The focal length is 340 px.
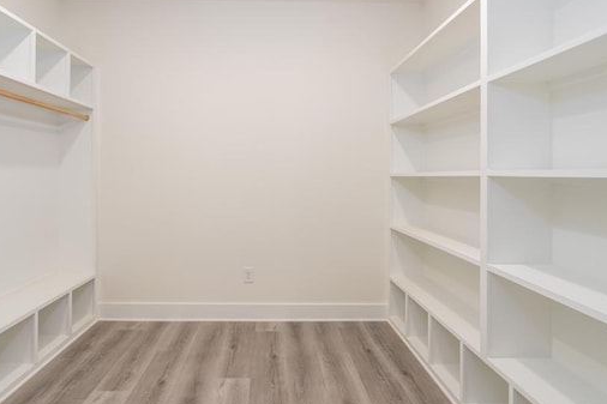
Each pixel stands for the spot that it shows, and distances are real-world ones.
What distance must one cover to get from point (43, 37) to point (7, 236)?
127 centimetres

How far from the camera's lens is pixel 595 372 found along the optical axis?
1430mm

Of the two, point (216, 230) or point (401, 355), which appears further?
point (216, 230)

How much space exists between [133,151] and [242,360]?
1.79 m

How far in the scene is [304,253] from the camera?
2814mm

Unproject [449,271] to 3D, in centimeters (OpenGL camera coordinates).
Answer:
(97, -46, -240)

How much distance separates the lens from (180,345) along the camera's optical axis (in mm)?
2302

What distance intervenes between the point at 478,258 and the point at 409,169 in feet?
3.93

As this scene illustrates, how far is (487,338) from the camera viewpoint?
1584 millimetres

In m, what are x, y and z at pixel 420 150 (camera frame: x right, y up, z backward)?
(0.92, 0.42, -2.77)

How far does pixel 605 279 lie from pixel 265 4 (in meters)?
2.69

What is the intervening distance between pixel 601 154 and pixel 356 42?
1907 mm

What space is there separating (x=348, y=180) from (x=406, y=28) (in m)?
1.34

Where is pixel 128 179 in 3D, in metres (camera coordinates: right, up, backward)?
(-1.43, 0.19, -2.63)

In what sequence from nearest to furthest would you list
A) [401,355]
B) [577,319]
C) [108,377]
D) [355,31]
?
[577,319], [108,377], [401,355], [355,31]

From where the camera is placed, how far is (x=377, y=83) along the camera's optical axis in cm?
278

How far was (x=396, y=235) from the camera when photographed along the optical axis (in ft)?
9.18

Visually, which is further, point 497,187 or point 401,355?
point 401,355

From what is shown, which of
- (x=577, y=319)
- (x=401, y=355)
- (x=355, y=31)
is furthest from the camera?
(x=355, y=31)

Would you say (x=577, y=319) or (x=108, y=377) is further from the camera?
(x=108, y=377)

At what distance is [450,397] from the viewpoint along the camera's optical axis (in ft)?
6.21

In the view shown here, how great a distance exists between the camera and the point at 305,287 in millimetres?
2831

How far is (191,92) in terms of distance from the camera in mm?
2639
